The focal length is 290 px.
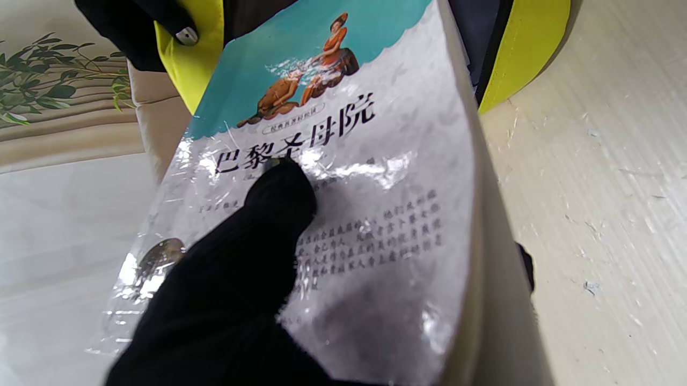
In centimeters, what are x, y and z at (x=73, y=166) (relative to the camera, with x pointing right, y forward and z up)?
(-52.1, 59.1, 6.6)

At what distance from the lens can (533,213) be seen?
254 mm

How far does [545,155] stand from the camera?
0.752 ft

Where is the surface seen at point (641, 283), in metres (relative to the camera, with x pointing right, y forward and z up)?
(0.208, 0.191, -0.056)

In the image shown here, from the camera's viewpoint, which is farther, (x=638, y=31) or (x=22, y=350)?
(x=22, y=350)

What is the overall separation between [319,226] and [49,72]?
89.8cm

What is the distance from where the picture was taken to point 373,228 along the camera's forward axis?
0.093m

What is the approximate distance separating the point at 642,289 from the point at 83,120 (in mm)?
894

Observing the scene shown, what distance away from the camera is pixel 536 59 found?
0.640 feet

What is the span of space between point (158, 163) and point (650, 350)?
74.2 centimetres

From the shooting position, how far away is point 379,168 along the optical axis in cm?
10.2

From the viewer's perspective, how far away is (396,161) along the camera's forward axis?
100 millimetres

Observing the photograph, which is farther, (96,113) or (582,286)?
(96,113)

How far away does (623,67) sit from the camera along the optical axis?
16.9 centimetres

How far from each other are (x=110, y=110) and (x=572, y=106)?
812 millimetres

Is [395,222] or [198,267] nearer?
[198,267]

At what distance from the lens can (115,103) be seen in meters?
0.663
